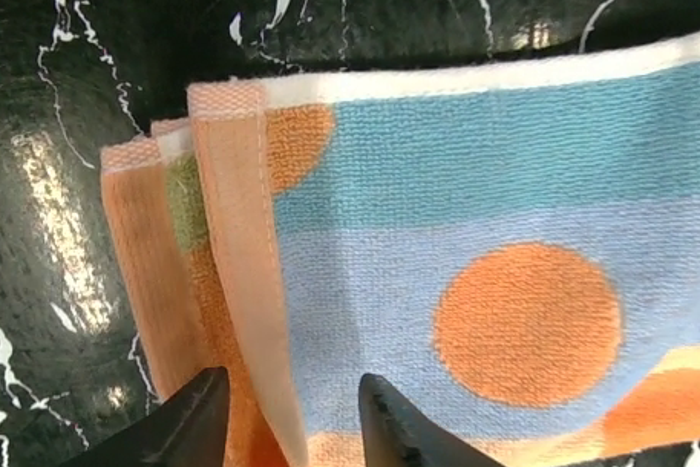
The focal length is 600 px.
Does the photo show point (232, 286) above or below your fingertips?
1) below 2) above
2)
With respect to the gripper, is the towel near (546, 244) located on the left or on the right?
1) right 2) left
1)
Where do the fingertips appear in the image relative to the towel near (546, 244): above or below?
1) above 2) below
2)
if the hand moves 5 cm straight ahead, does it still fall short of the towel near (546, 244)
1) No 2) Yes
1)
